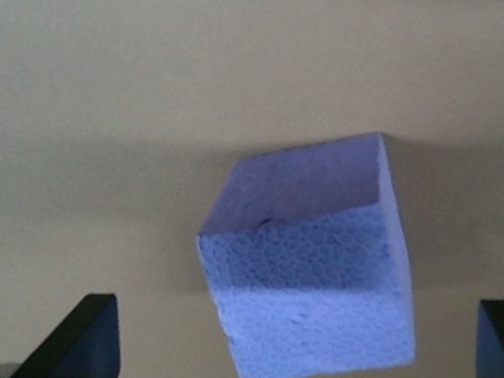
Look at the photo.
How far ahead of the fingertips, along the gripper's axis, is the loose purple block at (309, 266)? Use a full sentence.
The approach-axis offset between the TCP and the loose purple block at (309, 266) is 2.5 centimeters.

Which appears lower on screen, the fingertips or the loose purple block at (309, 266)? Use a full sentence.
The fingertips are lower in the image.

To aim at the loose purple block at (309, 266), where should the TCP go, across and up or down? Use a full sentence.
In the plane normal to the approach direction, the tool must move to align with the loose purple block at (309, 266) by 0.2 centimeters to the right and 0.9 centimeters up.

